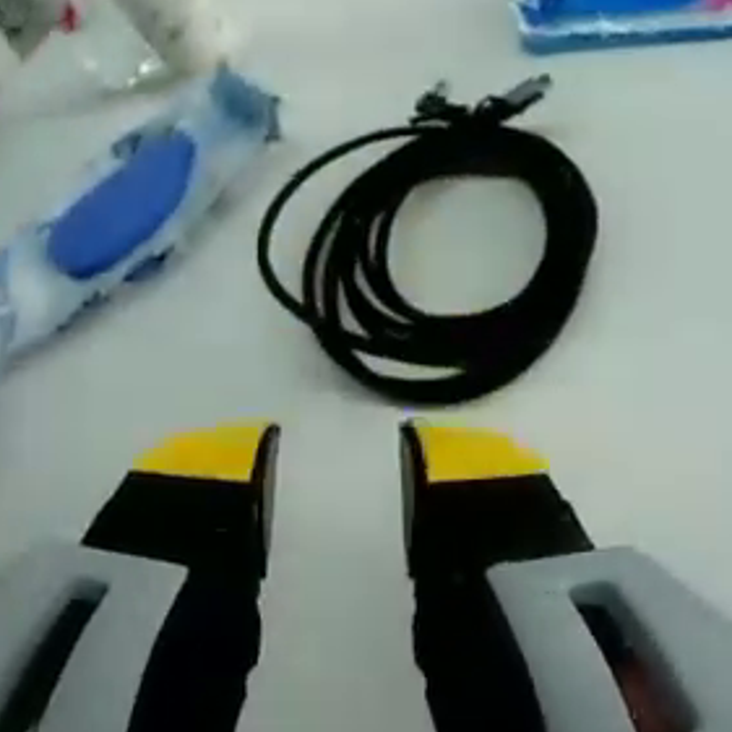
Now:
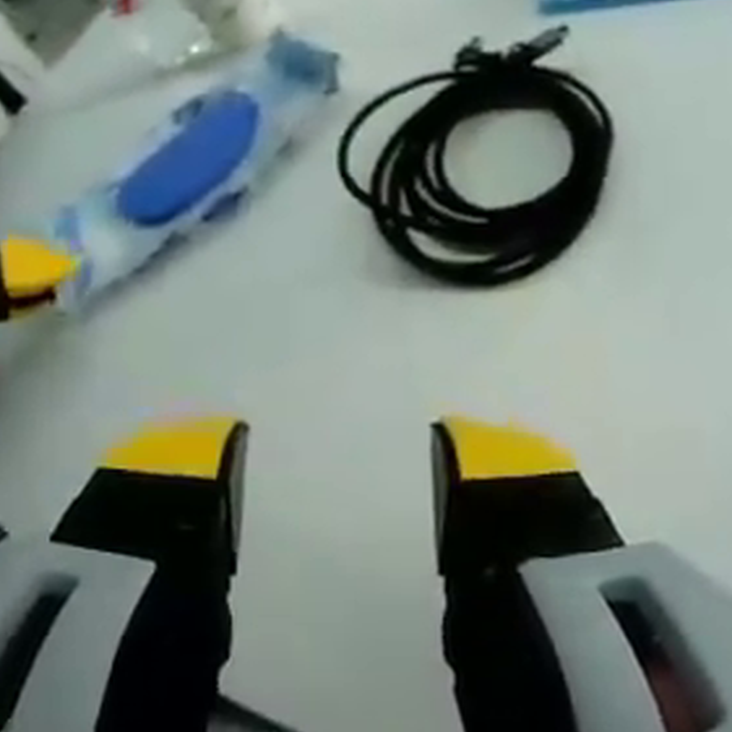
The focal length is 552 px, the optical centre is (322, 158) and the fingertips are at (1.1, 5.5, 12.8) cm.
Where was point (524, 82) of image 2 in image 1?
[494, 142]
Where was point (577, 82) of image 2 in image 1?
[555, 148]
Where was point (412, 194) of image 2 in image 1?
[351, 286]
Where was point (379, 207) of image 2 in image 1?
[309, 306]
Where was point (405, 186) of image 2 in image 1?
[343, 274]
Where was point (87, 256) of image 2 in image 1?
[12, 307]
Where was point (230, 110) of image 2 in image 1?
[168, 150]
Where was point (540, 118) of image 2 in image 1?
[509, 188]
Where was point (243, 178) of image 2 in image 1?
[170, 236]
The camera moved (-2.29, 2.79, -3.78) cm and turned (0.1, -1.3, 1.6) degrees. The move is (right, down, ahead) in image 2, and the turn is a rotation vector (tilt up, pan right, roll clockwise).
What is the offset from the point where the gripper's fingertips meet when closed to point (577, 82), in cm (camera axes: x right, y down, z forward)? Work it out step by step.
Match in image 1: (555, 148)
Lens distortion: too large to triangulate
Depth ~ 21.6 cm
Right of the camera ~ 10.8 cm
Down from the camera ~ -3.2 cm
Offset = (right, down, depth) - fingertips = (10.8, -3.2, 21.6) - (1.1, 5.5, 12.8) = (9.7, -8.7, 8.8) cm
Would the fingertips close on that exact spot? no
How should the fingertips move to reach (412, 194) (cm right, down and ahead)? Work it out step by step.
Match in image 1: (351, 286)
Lens distortion: small
With the camera's turn undone = (351, 286) rotated by (-0.1, 1.3, -1.6) degrees = (367, 286)
Disparity in y = 286 - 194 = 92 px
Pixels from centre = 286 - 158 = 128 px
Depth = (focal length * move down - pixels from centre * move ahead) / disparity = (552 * 2.79 - 128 * (-3.78)) / 92 = (1540.08 - (-483.84)) / 92 = 2023.92 / 92 = 22.0 cm
Right of the camera = (x - centre x) * depth / focal length = (412 - 322) * 22.0 / 552 = 3.6 cm
Down from the camera = (y - centre y) * depth / focal length = (194 - 158) * 22.0 / 552 = 1.4 cm
Offset = (right, down, depth) - fingertips = (3.6, 1.4, 22.0) - (1.1, 5.5, 12.8) = (2.5, -4.1, 9.2) cm
Would the fingertips close on that exact spot? no
